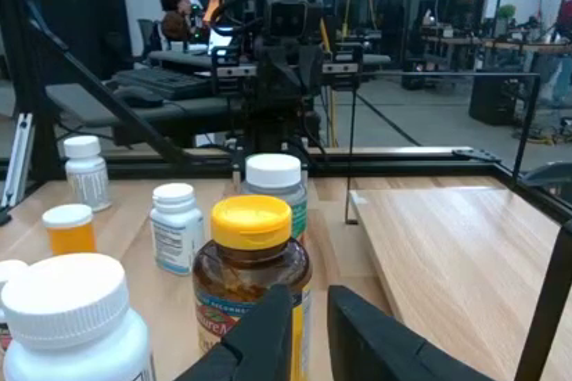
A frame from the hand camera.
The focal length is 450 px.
Assuming the white-capped medicine bottle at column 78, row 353 stays put, should the orange vial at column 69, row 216 be carried down or up in the picture to reach it? Answer: down
hey, is the orange vial to the right of the gripper right now? Reply YES or NO. Answer: NO
Quick one: is the gripper right or left of the white-capped medicine bottle in the frame? Answer: right
